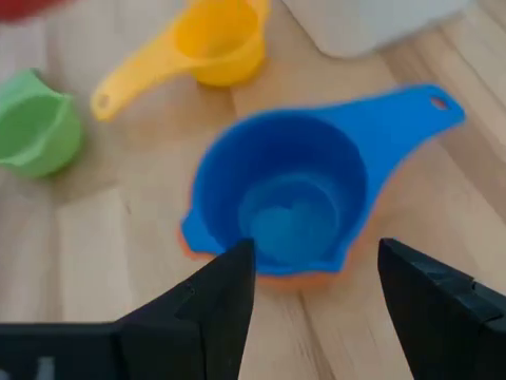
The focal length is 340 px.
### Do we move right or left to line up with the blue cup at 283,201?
Left.

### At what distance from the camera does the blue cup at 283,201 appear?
8.1 in.

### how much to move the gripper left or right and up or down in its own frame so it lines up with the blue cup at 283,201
Left: 0.6 in / down: 0.8 in.

